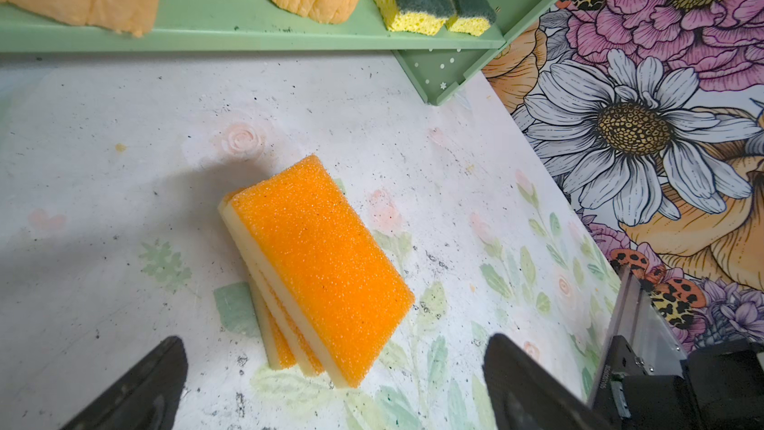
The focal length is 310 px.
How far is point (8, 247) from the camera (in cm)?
16.3
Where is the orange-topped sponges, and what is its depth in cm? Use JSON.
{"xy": [318, 266], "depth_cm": 17.9}
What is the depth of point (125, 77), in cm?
23.8
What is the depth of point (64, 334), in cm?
16.0
